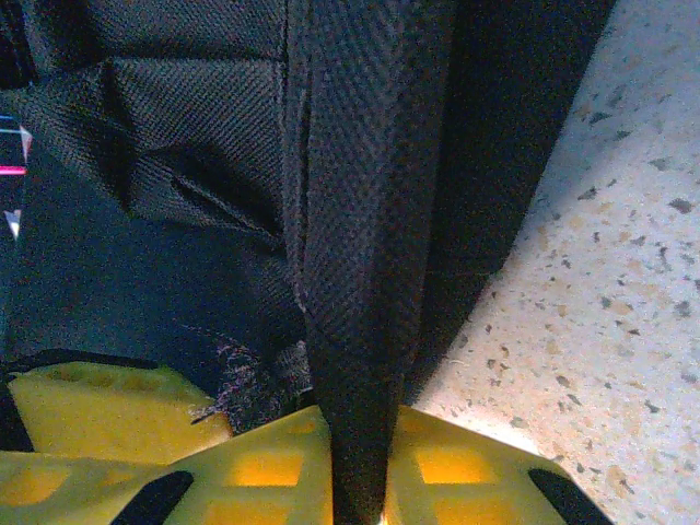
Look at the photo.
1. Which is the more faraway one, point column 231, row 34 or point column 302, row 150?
point column 231, row 34
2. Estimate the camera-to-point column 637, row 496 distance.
77 mm
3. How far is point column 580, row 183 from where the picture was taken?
77 mm
